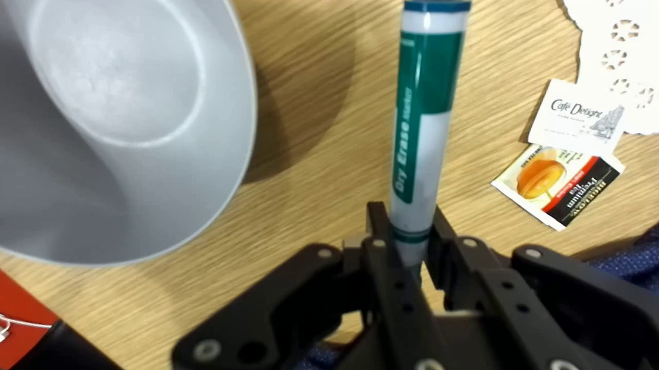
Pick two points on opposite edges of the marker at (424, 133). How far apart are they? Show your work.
Physical size ≈ 1.6 cm
Edges: (395, 128), (446, 137)
Size in the image = √((446 − 395)² + (137 − 128)²) = 52 px
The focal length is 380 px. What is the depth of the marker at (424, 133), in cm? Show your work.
Distance from the camera = focal length × physical size / size in the image = 380 × 1.6 / 52 = 11.7 cm
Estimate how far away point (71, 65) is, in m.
0.21
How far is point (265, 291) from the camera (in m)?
0.10
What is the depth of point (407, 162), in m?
0.12
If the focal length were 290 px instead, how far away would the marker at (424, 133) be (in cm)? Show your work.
Distance from the camera = focal length × physical size / size in the image = 290 × 1.6 / 52 = 8.9 cm
